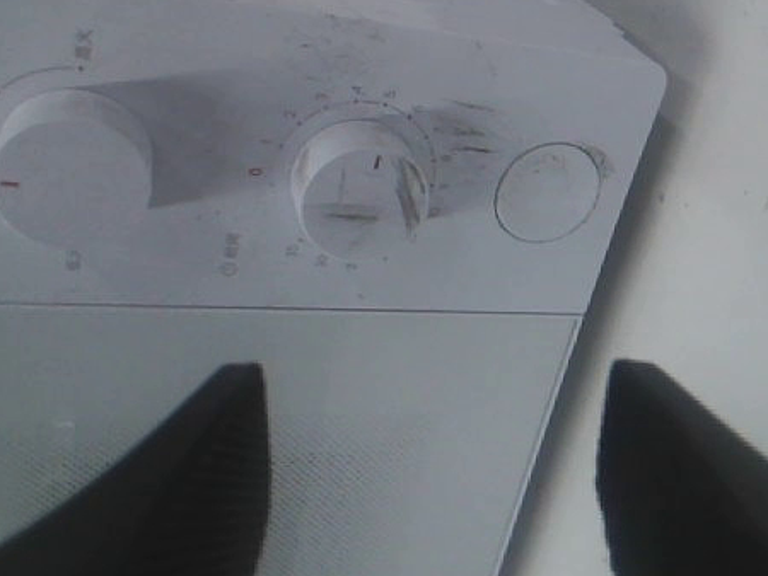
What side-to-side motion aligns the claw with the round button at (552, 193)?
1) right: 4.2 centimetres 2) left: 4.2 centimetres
1)
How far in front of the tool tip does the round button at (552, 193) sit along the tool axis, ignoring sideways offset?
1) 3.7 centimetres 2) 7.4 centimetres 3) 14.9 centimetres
3)
